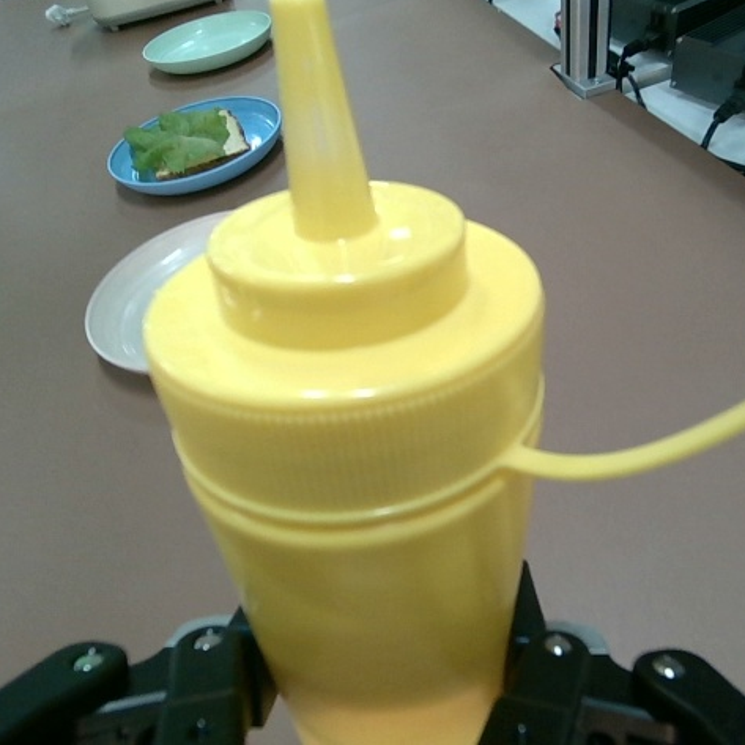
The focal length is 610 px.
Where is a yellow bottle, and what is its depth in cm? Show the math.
Pixel: (347, 350)
Opposite edges: (149, 364), (538, 370)
Apparent size = sqrt((538 - 149)**2 + (370 - 364)**2) = 389 px
True size ~ 5.0 cm
Depth = focal length * true size / apparent size = 610 * 5.0 / 389 = 7.8 cm
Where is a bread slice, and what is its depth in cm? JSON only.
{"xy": [235, 147], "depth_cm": 66.5}
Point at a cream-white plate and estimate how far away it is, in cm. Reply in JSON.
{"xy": [122, 296], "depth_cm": 51.5}
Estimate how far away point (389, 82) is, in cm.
76.6
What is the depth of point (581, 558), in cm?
31.7
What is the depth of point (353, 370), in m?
0.071
